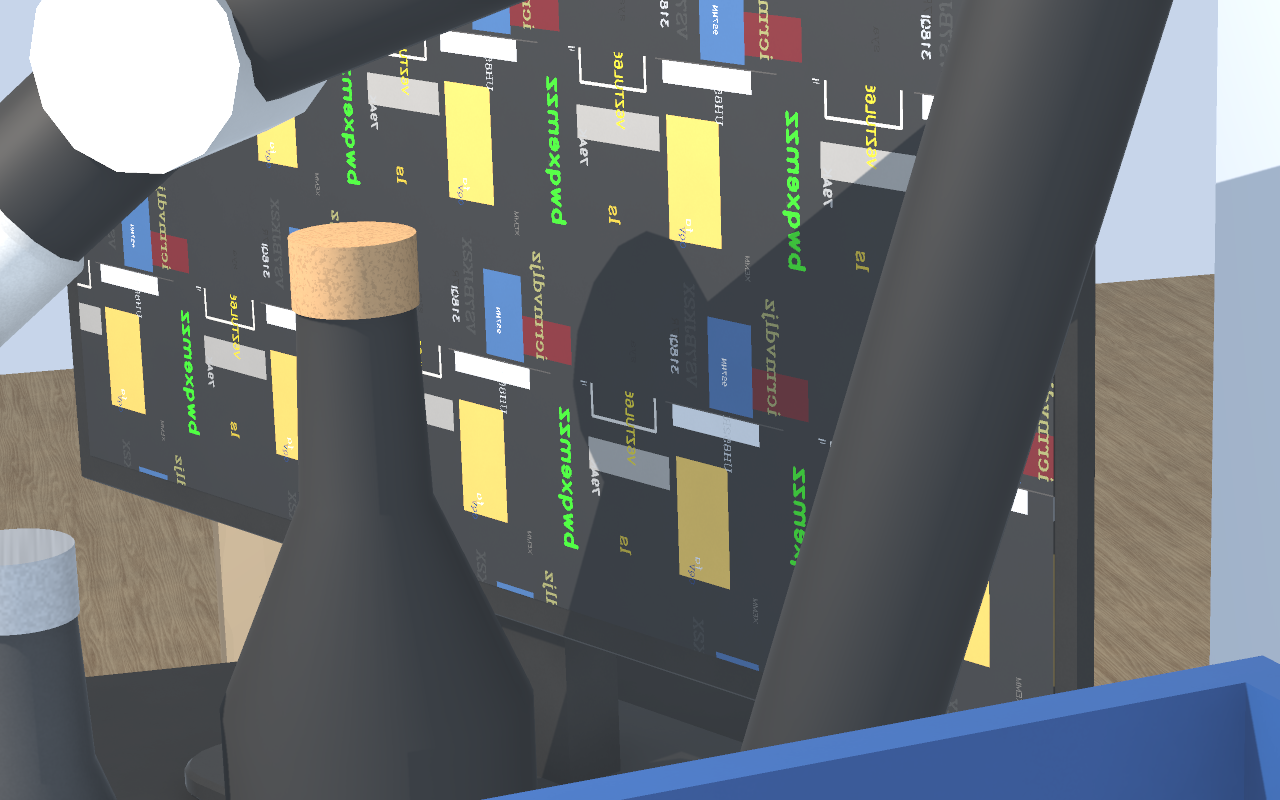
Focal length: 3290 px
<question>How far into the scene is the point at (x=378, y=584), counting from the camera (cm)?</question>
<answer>The point at (x=378, y=584) sits about 76.8 cm away.</answer>
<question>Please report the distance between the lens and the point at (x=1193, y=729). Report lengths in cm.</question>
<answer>Roughly 68.8 cm.</answer>
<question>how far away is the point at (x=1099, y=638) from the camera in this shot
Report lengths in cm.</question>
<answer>370.2 cm, roughly.</answer>
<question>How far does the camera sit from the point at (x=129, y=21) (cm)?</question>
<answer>Depth: 94.6 cm.</answer>
